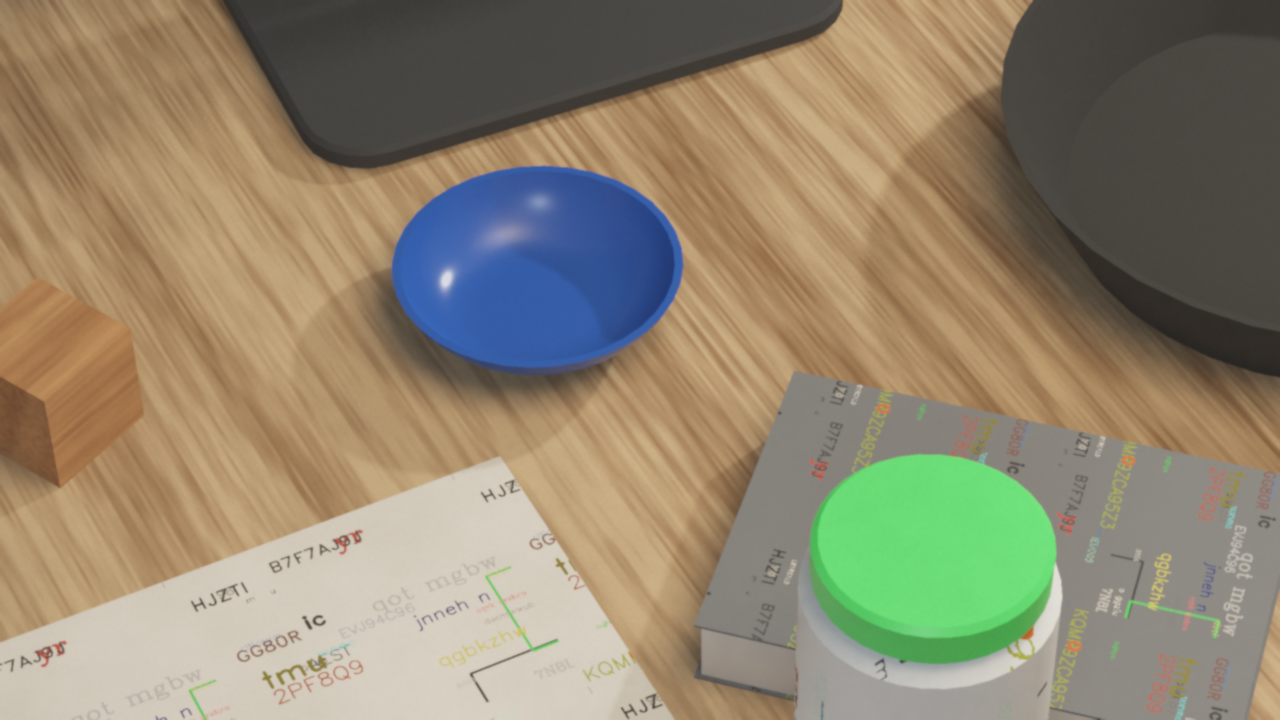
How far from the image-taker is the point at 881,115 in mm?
1330

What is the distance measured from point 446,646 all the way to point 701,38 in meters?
0.303

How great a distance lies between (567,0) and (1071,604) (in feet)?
1.180

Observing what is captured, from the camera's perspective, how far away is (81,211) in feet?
4.257

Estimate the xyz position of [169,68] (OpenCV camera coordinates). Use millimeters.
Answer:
(-179, -111, 1353)

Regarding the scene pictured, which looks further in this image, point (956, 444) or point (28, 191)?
point (28, 191)

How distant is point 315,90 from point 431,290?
0.387 ft

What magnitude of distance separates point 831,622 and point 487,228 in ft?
1.088

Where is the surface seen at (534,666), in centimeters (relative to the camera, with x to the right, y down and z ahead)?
(-3.4, 9.8, 114.4)

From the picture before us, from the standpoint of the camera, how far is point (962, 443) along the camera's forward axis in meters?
1.175

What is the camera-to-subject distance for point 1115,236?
127.7cm

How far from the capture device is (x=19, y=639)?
1.154 meters

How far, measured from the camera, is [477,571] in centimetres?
117.3

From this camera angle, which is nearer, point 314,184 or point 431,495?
point 431,495

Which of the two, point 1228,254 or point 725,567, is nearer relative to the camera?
point 725,567

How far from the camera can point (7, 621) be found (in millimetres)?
1160

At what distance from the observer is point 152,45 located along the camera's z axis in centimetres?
136.3
